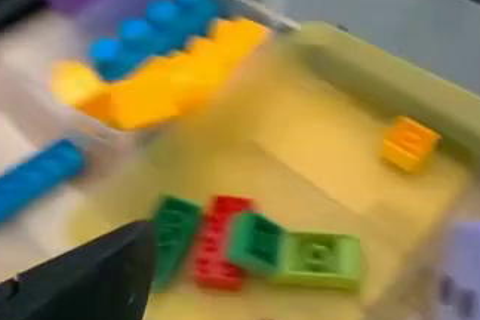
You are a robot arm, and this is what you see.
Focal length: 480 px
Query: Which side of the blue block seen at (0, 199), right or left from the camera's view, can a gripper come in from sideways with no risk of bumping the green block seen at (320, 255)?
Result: Left.
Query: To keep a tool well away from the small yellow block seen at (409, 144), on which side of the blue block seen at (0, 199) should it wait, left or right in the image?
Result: Left.
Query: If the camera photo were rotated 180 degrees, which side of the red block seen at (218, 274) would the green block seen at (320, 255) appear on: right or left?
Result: Left.
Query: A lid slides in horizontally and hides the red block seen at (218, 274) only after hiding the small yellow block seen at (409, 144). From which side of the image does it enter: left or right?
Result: Right.
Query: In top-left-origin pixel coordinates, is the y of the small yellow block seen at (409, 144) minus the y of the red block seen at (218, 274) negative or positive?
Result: Negative.
